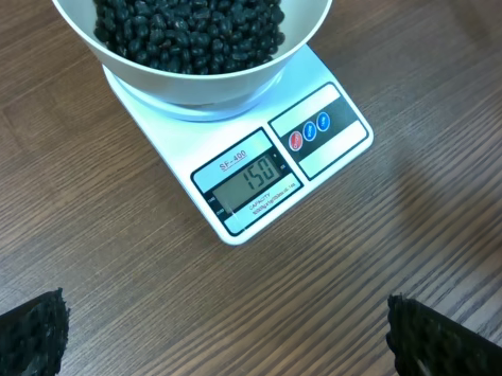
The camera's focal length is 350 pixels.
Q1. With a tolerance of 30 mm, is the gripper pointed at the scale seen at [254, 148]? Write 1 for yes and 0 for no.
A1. 1

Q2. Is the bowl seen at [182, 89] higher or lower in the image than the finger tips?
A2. higher

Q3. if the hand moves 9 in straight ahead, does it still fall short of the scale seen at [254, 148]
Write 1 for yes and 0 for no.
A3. 0

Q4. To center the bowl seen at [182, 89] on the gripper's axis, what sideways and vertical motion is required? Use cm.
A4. 2.9 cm left / 4.0 cm up

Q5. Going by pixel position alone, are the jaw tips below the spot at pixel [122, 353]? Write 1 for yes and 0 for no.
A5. 0

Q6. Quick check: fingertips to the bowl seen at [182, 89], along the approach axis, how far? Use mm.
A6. 123 mm

